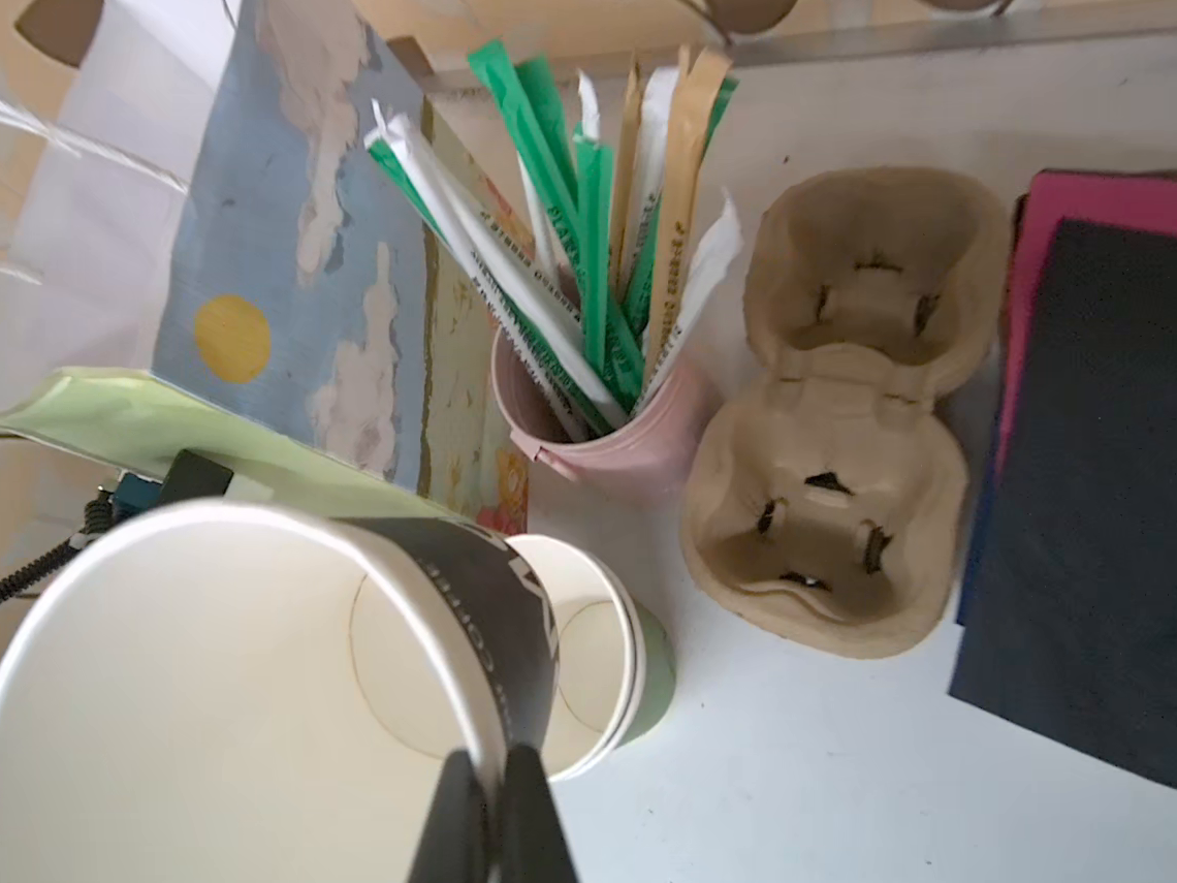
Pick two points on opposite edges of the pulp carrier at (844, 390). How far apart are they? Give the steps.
True size: about 21.5 cm
Opposite edges: (801, 644), (883, 165)
Size in the image = sqrt((883 - 801)^2 + (644 - 165)^2) = 486 px
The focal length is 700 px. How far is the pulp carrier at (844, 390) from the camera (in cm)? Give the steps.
Depth = focal length * true size / size in the image = 700 * 21.5 / 486 = 31.0 cm
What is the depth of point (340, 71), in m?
0.308
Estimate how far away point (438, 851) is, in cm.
7.3
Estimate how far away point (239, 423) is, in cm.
25.7
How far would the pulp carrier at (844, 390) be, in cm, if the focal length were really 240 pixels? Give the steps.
Depth = focal length * true size / size in the image = 240 * 21.5 / 486 = 10.6 cm
